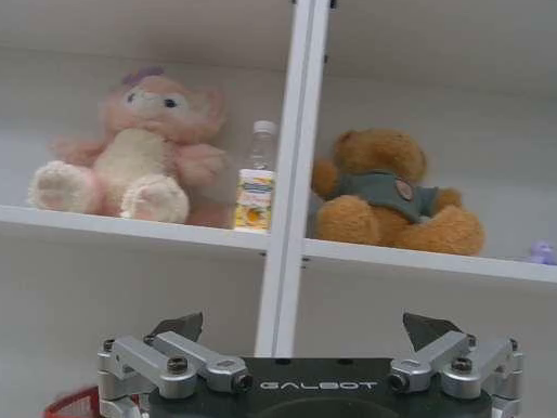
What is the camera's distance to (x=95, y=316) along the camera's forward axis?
676mm

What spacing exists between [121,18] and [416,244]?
541mm

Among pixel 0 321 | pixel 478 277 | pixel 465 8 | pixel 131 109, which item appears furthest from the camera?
pixel 0 321

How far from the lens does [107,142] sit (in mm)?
618

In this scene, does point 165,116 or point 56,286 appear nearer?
point 165,116

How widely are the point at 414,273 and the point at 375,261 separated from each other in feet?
0.309

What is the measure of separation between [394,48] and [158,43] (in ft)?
1.241

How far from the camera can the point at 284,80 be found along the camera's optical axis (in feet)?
2.451

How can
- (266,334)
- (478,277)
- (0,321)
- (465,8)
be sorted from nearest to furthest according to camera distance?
1. (266,334)
2. (478,277)
3. (465,8)
4. (0,321)

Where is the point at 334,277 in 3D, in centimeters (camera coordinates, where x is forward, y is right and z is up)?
(67.3, 8.9, -11.0)

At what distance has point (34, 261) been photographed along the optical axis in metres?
0.695

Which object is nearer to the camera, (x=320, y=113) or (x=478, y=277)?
(x=478, y=277)

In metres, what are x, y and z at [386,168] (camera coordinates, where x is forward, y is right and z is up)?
(0.610, 0.154, 0.058)

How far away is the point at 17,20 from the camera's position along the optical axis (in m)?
0.683

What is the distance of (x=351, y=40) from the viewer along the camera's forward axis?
0.640m

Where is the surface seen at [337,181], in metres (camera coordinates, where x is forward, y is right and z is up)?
(0.605, 0.084, 0.039)

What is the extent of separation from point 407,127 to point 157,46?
17.29 inches

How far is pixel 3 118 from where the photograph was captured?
0.746m

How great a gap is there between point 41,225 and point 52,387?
0.333 meters

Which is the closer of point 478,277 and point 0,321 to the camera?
point 478,277

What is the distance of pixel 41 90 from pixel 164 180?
42.0 centimetres

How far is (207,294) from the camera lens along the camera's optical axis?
67.8cm

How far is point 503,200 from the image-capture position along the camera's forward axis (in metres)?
0.696
